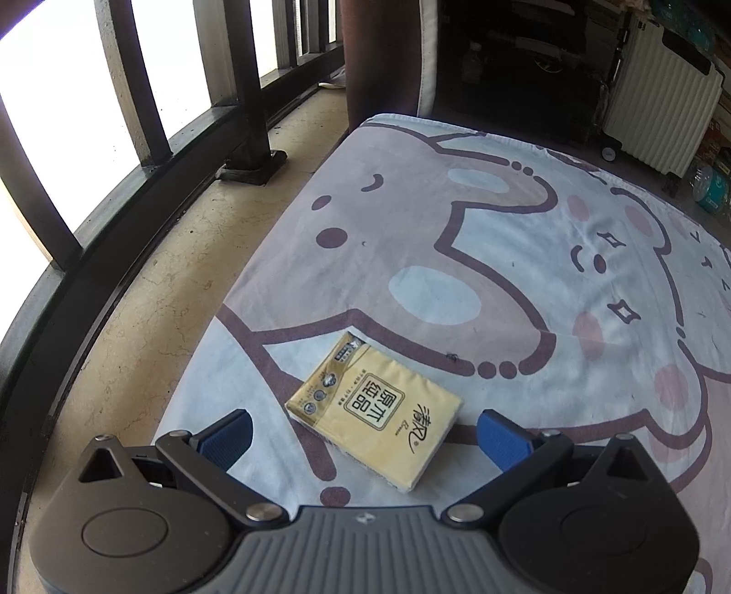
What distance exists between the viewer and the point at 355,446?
6.15 inches

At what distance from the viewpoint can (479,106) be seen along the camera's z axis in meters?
0.757

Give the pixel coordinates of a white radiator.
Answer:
(658, 114)

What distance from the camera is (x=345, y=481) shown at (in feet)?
0.555

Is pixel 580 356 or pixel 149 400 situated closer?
pixel 580 356

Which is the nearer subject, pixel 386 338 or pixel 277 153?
pixel 386 338

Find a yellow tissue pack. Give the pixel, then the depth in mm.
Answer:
(375, 409), 164 mm

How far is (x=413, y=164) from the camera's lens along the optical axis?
32.4 centimetres

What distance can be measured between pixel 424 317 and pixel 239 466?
148 mm

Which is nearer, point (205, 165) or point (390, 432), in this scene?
point (390, 432)

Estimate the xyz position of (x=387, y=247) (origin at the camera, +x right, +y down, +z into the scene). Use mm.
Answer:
(18, -66, 257)

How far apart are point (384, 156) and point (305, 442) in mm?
301

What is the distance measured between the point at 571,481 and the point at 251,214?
393 millimetres

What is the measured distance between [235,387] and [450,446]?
5.25 inches

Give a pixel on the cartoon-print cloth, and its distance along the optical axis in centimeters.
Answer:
(503, 256), 25.3 centimeters

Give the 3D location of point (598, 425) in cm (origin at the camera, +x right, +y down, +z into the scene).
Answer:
(15.1, 5.9, 17.7)

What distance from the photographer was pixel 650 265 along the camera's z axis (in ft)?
0.857

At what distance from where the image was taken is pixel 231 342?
0.725 feet

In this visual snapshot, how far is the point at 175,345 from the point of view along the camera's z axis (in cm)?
27.5

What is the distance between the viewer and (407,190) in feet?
0.980
